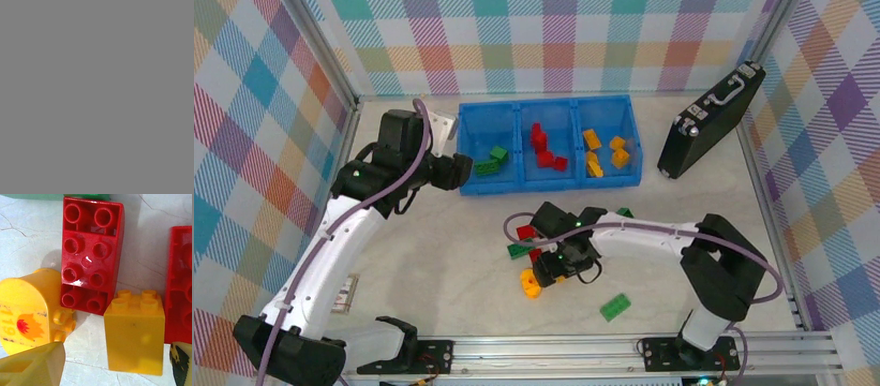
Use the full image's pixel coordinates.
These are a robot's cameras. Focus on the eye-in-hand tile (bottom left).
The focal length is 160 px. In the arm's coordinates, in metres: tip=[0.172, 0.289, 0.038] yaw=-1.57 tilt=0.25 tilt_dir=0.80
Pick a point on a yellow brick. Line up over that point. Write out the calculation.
Yellow brick: pixel (134, 334)
Going straight down, the gripper lands at: (117, 349)
Error right in the picture: about 0.010 m
Error up in the picture: about 0.014 m
Picture right, in the arm's axes = (cos(yaw), sin(yaw)) = (cos(-1.57), sin(-1.57)) = (0.001, -1.000)
Picture up, in the arm's axes = (-sin(yaw), cos(yaw)) = (1.000, 0.001)
Move = error right * picture right + error up * picture up = 0.010 * (0.001, -1.000) + 0.014 * (1.000, 0.001) = (0.014, -0.010) m
Target = tip + move = (0.172, 0.289) + (0.014, -0.010) = (0.186, 0.279) m
Distance to move = sqrt(0.014^2 + (-0.010)^2) = 0.017 m
Lined up before the move (within 0.02 m)? 0.017 < 0.02, so yes
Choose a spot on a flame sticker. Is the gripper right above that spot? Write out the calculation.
Flame sticker: pixel (31, 326)
Going straight down, the gripper lands at: (117, 349)
Error right in the picture: about -0.053 m
Error up in the picture: about 0.011 m
Picture right, in the arm's axes = (cos(yaw), sin(yaw)) = (cos(-1.57), sin(-1.57)) = (0.001, -1.000)
Picture up, in the arm's axes = (-sin(yaw), cos(yaw)) = (1.000, 0.001)
Move = error right * picture right + error up * picture up = -0.053 * (0.001, -1.000) + 0.011 * (1.000, 0.001) = (0.011, 0.053) m
Target = tip + move = (0.172, 0.289) + (0.011, 0.053) = (0.183, 0.342) m
Distance to move = sqrt(0.011^2 + 0.053^2) = 0.054 m
Lined up (within 0.02 m)? 0.054 >= 0.02, so no
